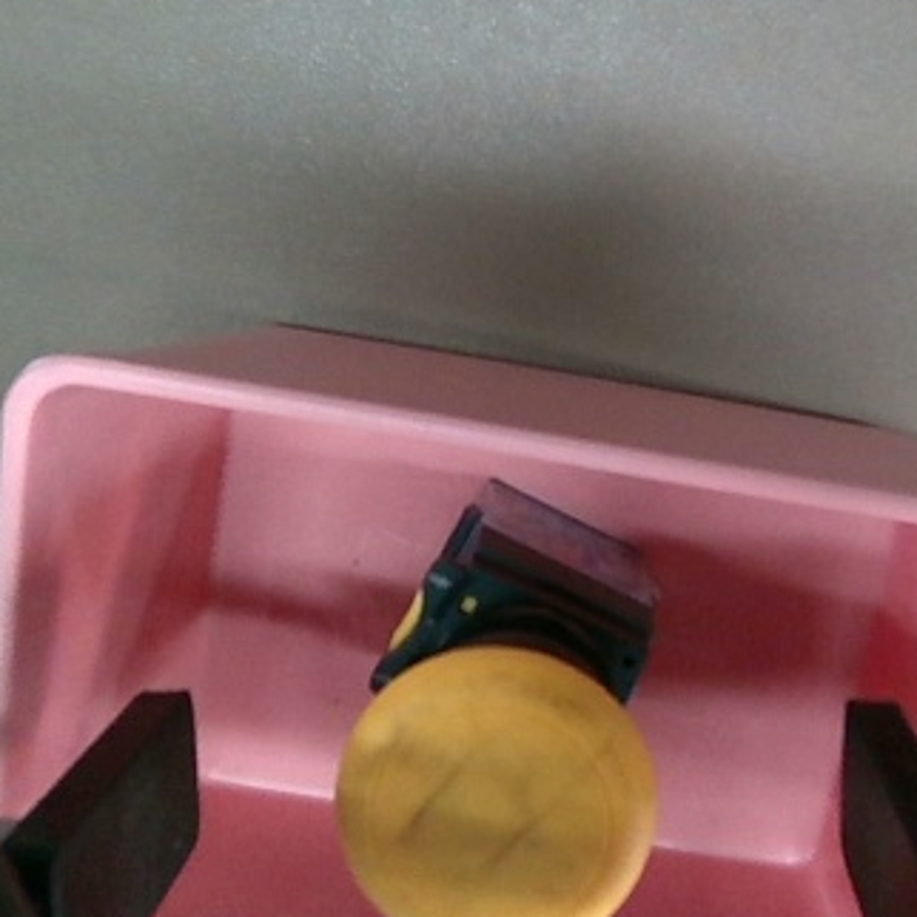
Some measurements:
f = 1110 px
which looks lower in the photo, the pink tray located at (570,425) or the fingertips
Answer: The fingertips.
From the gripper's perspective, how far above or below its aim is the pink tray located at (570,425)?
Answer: Up by 4.8 centimetres.
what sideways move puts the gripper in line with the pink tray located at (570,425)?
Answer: Right by 0.6 centimetres.
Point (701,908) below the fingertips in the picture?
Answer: Yes.
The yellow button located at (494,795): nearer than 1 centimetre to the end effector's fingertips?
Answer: No.
